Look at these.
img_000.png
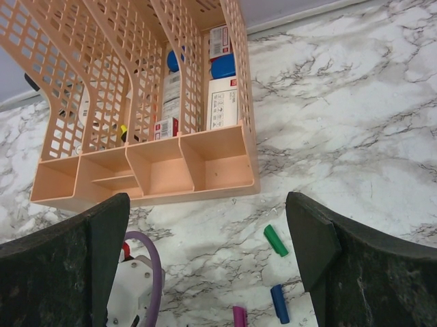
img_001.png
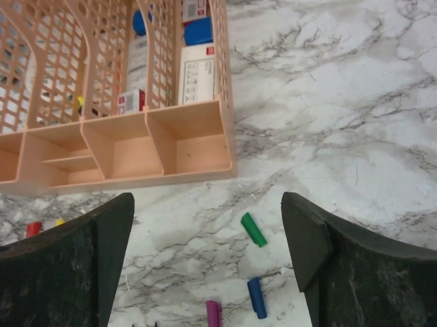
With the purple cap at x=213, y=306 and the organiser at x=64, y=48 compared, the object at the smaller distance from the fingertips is the purple cap.
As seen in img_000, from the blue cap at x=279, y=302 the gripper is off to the left.
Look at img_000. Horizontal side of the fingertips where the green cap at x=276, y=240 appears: right
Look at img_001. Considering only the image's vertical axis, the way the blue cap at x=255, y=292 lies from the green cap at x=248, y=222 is down.
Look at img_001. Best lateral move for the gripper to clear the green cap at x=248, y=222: left.
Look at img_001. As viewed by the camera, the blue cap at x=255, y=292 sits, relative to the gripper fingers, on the right.
